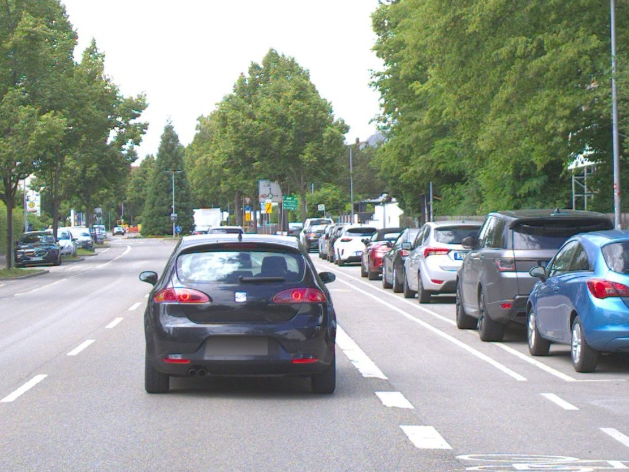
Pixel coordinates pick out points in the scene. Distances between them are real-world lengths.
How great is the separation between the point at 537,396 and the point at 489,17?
26.0 metres

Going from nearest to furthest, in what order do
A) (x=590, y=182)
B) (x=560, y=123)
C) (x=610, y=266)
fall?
(x=610, y=266) < (x=560, y=123) < (x=590, y=182)

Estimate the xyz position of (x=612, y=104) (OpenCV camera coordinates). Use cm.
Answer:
(638, -279, 4163)

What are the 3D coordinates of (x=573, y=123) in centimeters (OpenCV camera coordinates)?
(547, -235, 4109)

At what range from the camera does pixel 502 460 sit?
12842mm

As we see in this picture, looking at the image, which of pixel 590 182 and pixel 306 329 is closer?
pixel 306 329

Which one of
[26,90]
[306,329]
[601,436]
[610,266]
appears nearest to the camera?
[601,436]

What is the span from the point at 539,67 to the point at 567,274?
20691mm

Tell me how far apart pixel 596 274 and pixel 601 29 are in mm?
22294

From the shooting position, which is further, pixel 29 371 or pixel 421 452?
pixel 29 371

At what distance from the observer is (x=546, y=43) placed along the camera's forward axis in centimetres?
4486

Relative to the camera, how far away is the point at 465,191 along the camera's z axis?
76.2 m

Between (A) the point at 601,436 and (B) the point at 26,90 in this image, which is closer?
(A) the point at 601,436

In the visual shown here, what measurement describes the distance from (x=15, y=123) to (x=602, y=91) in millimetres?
23526

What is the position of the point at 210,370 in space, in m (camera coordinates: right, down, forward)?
(-0.88, 1.15, 16.53)

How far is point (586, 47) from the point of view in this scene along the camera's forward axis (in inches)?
1616

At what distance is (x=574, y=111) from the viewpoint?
41276 millimetres

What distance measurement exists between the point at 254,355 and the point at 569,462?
4217mm

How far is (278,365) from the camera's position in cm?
1636

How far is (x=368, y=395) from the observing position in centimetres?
1752

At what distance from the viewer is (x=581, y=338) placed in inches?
834

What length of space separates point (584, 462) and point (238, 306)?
440cm

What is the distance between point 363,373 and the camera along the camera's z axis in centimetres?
2002
